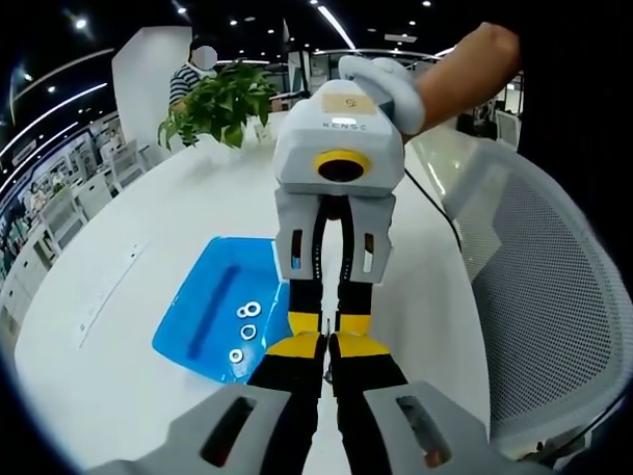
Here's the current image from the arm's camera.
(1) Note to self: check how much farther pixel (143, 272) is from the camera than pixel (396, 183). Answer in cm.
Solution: 17.7 cm
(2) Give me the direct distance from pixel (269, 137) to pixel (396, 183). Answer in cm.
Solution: 77.1 cm
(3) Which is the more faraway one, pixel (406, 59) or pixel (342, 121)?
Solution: pixel (406, 59)
